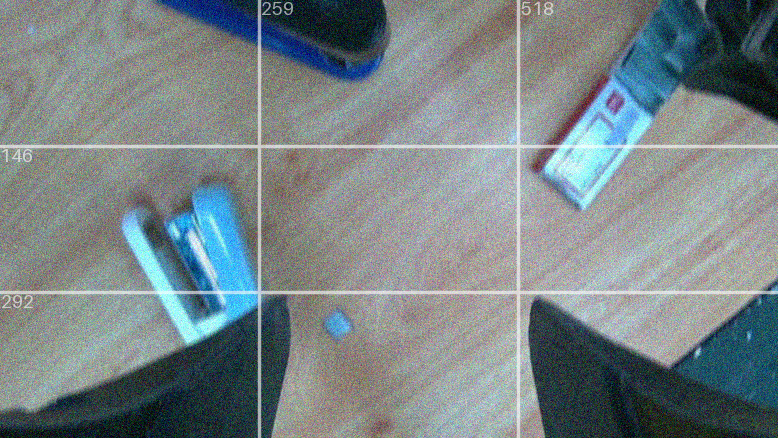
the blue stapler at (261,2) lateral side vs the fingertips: left
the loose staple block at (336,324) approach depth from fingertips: 7.0cm
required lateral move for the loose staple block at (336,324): left
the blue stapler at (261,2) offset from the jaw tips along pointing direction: 11.3cm
